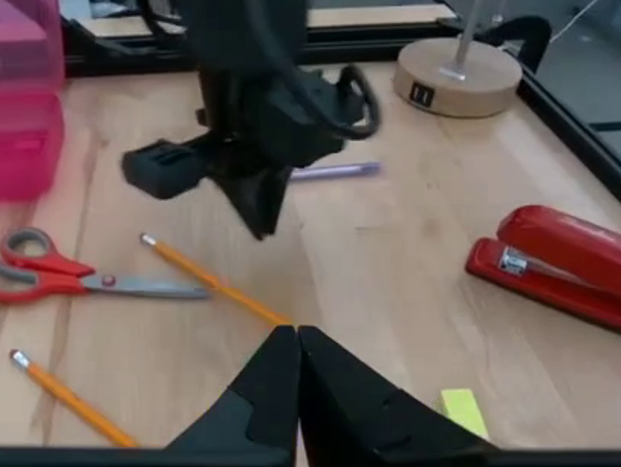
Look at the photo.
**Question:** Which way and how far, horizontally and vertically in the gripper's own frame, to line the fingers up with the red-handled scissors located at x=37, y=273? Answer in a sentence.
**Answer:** The sideways and vertical offset from the gripper's axis to the red-handled scissors located at x=37, y=273 is 17 cm left and 9 cm down.

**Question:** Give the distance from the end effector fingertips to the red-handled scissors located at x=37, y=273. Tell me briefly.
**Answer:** About 32 cm from the red-handled scissors located at x=37, y=273.

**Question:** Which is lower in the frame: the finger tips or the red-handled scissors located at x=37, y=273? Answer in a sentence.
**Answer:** In the frame, the finger tips appear lower than the red-handled scissors located at x=37, y=273.

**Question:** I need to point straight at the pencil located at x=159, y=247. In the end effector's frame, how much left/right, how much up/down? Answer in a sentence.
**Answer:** Aligning the claw with the pencil located at x=159, y=247 in the gripper's frame takes 8 cm left and 8 cm down.

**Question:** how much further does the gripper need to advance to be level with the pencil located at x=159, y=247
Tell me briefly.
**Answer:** Something like 29 cm.

